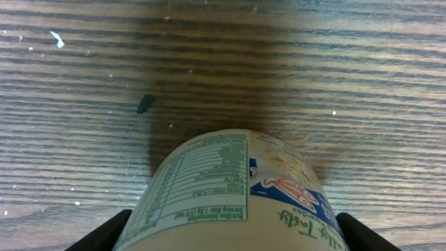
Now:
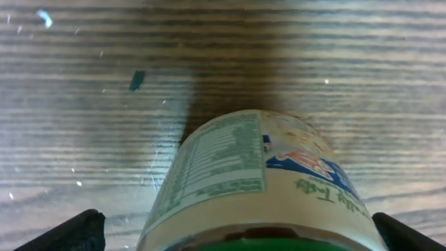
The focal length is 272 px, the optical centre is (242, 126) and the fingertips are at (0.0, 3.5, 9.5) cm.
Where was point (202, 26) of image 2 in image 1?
[213, 54]
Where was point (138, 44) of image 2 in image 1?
[148, 68]
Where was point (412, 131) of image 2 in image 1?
[416, 165]
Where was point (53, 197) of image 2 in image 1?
[49, 216]
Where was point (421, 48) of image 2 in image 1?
[428, 85]
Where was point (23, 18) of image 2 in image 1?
[36, 38]
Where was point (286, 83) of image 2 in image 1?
[293, 112]
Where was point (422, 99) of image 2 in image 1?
[427, 134]
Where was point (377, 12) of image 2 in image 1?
[386, 48]
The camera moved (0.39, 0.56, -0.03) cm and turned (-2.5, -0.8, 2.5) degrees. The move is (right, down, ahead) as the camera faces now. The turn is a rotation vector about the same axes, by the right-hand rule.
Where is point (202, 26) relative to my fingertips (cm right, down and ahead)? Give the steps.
Same point in image 1: (213, 54)
Lens distortion: small
Without the rotation = (213, 54) rotated by (2.5, 0.8, -2.5) degrees = (213, 43)
Shift in y = 43 - 26 = 17 px
Pixels from centre = 43 - 126 = -83 px
Depth = (focal length · move down - pixels from centre · move ahead) / shift = (272 · 0.56 - (-83) · (-0.03)) / 17 = (152.32 - 2.49) / 17 = 149.83 / 17 = 8.8 cm
Right of the camera = (x - centre x) · depth / focal length = (202 - 242) · 8.8 / 272 = -1.3 cm
Down from the camera = (y - centre y) · depth / focal length = (26 - 126) · 8.8 / 272 = -3.2 cm
From the fingertips = (right, down, depth) - fingertips = (-1.3, -3.2, 8.8) - (0.0, 3.5, 9.5) = (-1.3, -6.7, -0.7) cm
Is that point where the fingertips would close? no
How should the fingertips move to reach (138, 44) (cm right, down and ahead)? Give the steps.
Same point in image 1: (148, 68)
Lens distortion: small
Without the rotation = (148, 68) rotated by (2.5, 0.8, -2.5) degrees = (149, 60)
Shift in y = 60 - 44 = 16 px
Pixels from centre = 60 - 126 = -66 px
Depth = (focal length · move down - pixels from centre · move ahead) / shift = (272 · 0.56 - (-66) · (-0.03)) / 16 = (152.32 - 1.98) / 16 = 150.34 / 16 = 9.4 cm
Right of the camera = (x - centre x) · depth / focal length = (138 - 242) · 9.4 / 272 = -3.6 cm
Down from the camera = (y - centre y) · depth / focal length = (44 - 126) · 9.4 / 272 = -2.8 cm
From the fingertips = (right, down, depth) - fingertips = (-3.6, -2.8, 9.4) - (0.0, 3.5, 9.5) = (-3.6, -6.3, -0.1) cm
Is that point where the fingertips would close? no
